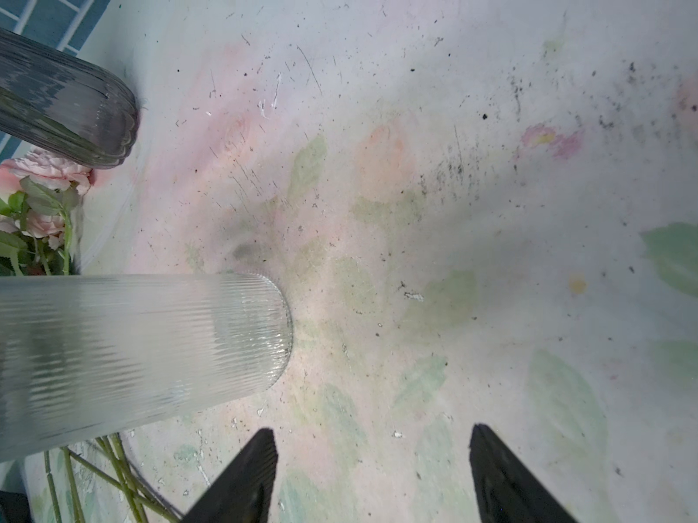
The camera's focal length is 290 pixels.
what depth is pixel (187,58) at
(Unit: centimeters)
The depth is 32.2 centimeters.
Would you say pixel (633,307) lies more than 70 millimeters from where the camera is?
Yes
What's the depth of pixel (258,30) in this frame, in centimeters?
About 26.9 centimeters.
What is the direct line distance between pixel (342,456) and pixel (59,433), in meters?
Best guess: 0.144 meters.
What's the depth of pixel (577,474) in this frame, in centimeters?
The depth is 12.9 centimeters.
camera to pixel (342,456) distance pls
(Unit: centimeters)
Looks like 19.1 centimeters.
